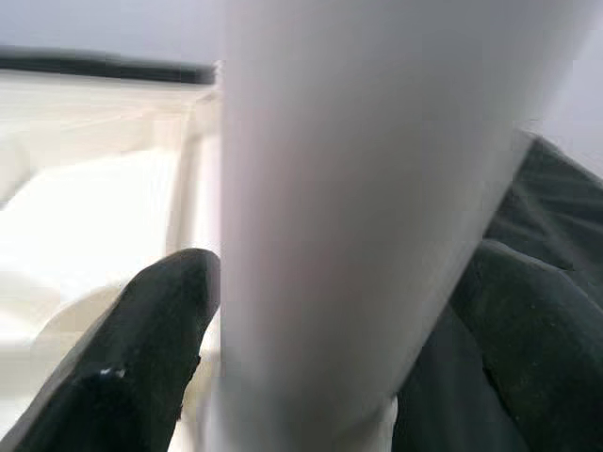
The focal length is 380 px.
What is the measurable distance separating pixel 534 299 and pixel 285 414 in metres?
0.05

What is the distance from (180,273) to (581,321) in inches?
2.75

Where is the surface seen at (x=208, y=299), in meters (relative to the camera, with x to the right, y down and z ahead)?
(-0.018, 0.015, 0.074)

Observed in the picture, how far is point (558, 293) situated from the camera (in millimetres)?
67

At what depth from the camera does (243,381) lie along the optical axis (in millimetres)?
76

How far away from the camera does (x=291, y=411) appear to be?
7.3 centimetres

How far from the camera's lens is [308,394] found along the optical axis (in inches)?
2.78

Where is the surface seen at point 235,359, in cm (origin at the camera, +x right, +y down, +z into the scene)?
(-1.3, 2.8, 7.6)

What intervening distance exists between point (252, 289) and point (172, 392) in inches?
0.87

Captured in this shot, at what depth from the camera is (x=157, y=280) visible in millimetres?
72

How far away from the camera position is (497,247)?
0.08m

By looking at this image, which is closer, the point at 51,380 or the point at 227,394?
the point at 51,380

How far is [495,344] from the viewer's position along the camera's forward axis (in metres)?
0.07

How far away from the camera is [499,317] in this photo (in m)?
0.07

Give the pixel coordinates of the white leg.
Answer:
[363,217]
